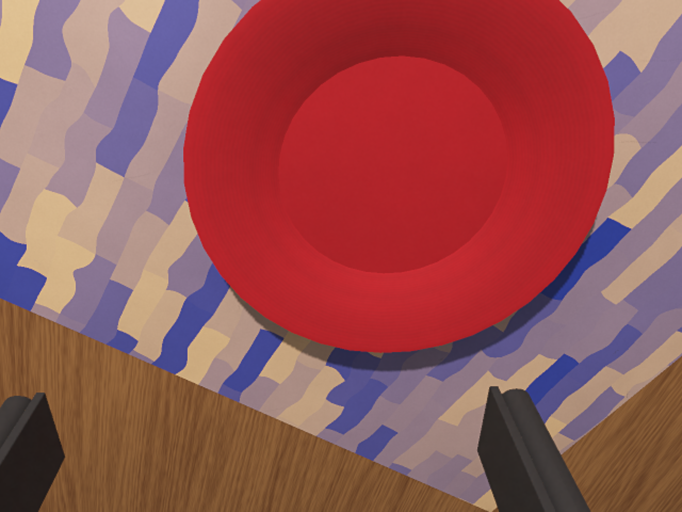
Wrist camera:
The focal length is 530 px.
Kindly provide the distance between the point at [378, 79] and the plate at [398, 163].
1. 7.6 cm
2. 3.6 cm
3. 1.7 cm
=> 2
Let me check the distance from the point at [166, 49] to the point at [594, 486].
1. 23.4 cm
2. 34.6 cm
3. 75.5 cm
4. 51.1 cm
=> 2
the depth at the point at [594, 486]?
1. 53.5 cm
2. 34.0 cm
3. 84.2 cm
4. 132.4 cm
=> 2
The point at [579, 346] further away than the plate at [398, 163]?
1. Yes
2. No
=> 1
